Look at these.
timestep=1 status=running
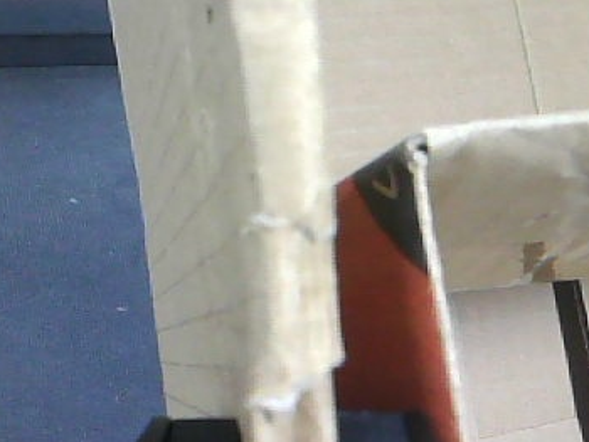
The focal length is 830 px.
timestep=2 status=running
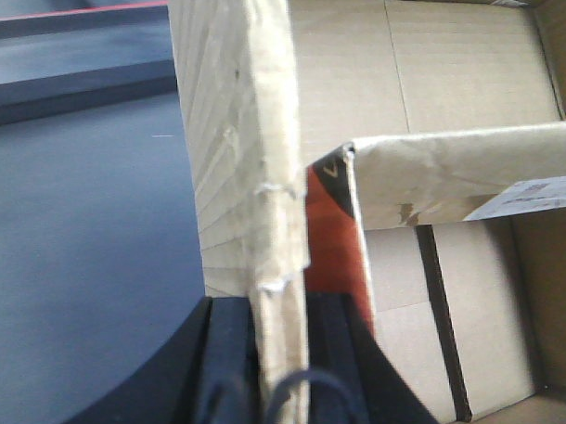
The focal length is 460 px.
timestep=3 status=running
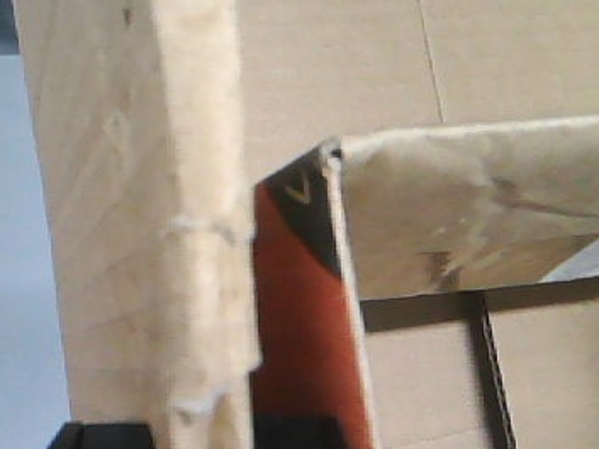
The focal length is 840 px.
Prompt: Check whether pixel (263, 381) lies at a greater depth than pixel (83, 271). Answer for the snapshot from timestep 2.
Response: no

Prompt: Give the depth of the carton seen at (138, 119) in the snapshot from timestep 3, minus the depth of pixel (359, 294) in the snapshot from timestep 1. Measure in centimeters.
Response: -4.8

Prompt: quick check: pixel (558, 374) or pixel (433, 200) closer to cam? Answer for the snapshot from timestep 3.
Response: pixel (433, 200)

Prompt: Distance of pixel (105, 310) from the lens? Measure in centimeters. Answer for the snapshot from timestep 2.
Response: 57.2

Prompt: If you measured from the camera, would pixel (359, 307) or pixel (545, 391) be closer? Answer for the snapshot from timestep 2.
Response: pixel (359, 307)

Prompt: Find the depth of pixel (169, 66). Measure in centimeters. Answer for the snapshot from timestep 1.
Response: 11.9

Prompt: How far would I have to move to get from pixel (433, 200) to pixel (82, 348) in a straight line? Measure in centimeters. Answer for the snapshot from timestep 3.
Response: 9.6

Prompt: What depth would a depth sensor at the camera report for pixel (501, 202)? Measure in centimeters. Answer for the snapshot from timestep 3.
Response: 22.3

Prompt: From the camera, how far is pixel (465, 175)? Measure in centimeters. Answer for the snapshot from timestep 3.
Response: 20.4

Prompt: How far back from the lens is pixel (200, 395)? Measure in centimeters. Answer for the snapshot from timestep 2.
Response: 7.9

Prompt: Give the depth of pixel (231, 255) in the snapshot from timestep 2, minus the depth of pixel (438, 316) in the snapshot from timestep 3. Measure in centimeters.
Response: -19.5

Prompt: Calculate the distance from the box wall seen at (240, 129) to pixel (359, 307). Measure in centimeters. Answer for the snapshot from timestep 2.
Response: 5.0

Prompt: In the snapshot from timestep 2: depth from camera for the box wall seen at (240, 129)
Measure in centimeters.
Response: 9.9

